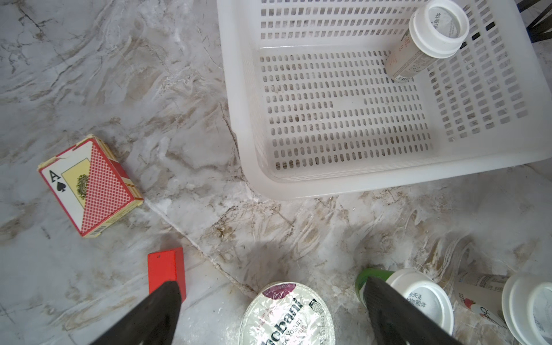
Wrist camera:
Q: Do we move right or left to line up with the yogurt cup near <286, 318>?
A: That's right.
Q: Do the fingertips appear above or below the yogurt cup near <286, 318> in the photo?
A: In the photo, the fingertips are above the yogurt cup near <286, 318>.
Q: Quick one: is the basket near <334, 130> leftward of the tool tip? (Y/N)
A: N
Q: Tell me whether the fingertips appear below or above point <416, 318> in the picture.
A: In the picture, the fingertips are above point <416, 318>.
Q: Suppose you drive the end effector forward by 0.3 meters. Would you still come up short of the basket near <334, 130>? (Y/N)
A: N
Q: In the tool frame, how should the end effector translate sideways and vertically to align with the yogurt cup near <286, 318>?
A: Move the gripper 1.3 centimeters right and 10.9 centimeters down.
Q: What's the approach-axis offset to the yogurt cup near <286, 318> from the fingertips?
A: 4.7 centimeters or so.
